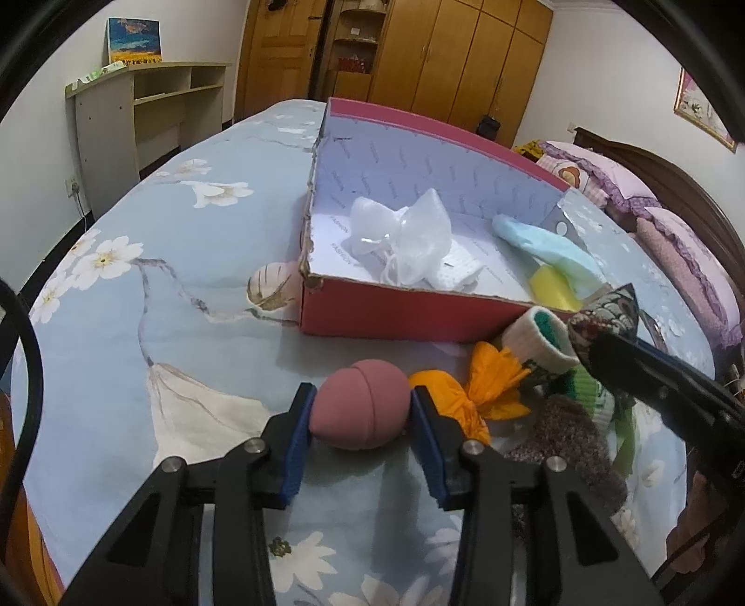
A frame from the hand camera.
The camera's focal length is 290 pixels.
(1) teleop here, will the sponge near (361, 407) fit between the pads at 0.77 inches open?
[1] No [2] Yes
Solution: [1] No
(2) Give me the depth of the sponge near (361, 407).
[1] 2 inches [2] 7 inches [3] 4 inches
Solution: [3] 4 inches
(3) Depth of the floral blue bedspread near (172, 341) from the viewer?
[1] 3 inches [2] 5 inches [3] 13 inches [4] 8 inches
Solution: [2] 5 inches
